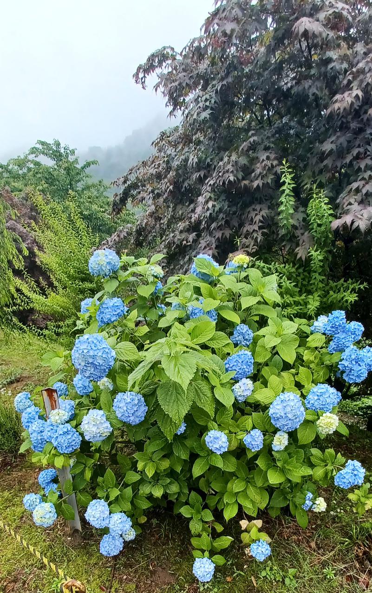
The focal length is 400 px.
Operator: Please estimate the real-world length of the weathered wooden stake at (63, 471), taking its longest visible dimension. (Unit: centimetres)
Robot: About 61.5 cm.
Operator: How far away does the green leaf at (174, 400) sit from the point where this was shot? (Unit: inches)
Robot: About 52.4 in.
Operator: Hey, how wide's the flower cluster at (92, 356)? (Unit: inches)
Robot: About 6.6 in.
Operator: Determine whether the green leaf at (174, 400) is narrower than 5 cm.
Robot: No.
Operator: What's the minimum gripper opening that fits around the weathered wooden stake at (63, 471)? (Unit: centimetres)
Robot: About 5.1 cm.
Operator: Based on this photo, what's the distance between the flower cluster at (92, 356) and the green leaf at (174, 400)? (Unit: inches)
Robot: About 12.7 in.
